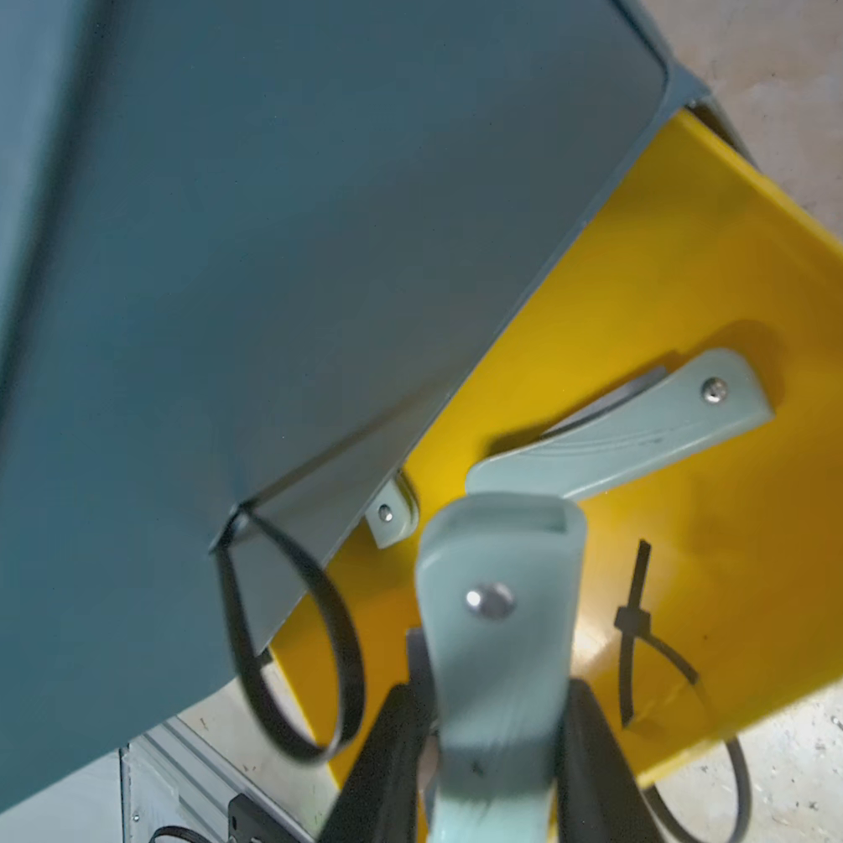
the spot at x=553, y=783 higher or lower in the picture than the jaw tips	Lower
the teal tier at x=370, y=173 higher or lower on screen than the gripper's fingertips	Higher
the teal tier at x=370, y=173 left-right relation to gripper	Left
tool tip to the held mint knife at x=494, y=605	2.7 centimeters
